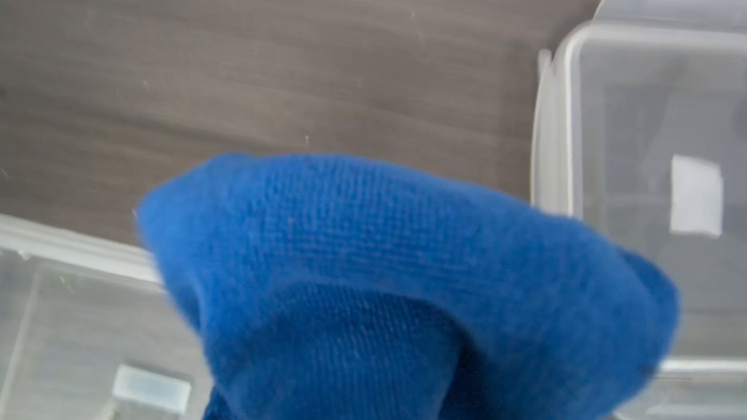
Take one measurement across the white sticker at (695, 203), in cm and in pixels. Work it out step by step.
Actual size ~ 4.0 cm
Edges: (695, 235), (697, 158)
Apparent size = sqrt((697 - 695)**2 + (235 - 158)**2) = 77 px
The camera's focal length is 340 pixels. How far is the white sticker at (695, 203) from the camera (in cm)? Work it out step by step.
Depth = focal length * actual size / apparent size = 340 * 4.0 / 77 = 17.7 cm
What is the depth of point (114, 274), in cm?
17.2
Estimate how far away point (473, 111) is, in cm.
18.7
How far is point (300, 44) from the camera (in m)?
0.187
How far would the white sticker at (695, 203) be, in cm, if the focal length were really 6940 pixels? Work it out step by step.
Depth = focal length * actual size / apparent size = 6940 * 4.0 / 77 = 360.5 cm
